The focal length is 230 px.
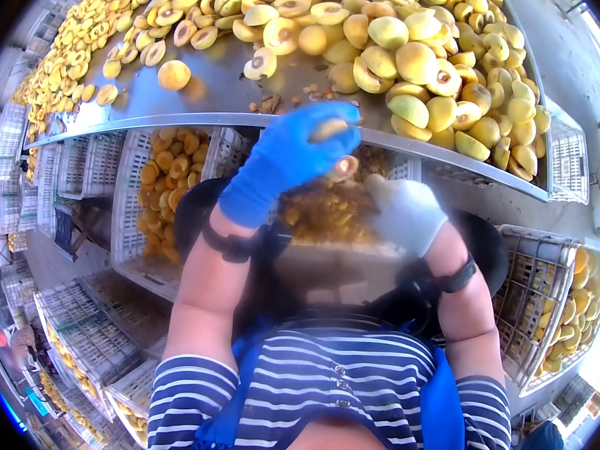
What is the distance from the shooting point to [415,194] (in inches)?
9.91

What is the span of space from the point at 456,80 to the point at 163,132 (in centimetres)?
81.7

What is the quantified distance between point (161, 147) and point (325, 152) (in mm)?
663

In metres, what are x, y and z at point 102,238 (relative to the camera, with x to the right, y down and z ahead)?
(-1.105, 0.078, 0.925)

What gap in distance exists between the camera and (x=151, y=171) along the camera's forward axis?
645mm

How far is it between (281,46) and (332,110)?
22.8cm

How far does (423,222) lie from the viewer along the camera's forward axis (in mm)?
231

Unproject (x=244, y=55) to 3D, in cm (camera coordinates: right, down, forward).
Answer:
(-11.9, -35.0, 37.1)

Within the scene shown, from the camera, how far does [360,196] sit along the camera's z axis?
294 mm

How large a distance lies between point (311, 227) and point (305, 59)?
0.446 meters

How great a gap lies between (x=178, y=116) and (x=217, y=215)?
9.16 inches

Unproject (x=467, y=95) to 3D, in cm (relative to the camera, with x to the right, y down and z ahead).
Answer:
(29.1, -22.8, 27.4)

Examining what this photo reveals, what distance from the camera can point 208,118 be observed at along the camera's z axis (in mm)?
324

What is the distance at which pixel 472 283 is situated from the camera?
0.221m

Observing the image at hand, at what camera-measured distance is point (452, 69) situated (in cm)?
23.8

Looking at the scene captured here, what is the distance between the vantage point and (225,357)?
235mm

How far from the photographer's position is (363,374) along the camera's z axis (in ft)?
0.705

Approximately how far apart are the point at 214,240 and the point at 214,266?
33 mm
